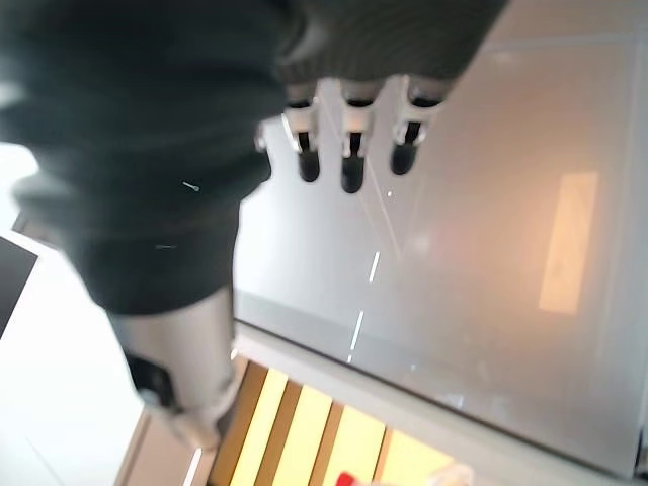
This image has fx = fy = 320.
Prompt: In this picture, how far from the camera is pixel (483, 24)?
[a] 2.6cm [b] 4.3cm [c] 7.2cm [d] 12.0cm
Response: [c]

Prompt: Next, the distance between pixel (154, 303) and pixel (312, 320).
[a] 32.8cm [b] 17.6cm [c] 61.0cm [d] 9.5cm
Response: [a]

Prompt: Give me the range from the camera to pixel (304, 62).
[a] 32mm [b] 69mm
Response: [b]

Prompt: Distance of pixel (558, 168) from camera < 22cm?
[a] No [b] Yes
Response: [a]

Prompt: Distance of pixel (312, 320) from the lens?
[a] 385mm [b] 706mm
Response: [a]

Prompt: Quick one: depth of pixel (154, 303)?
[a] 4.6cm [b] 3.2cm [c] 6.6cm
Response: [c]

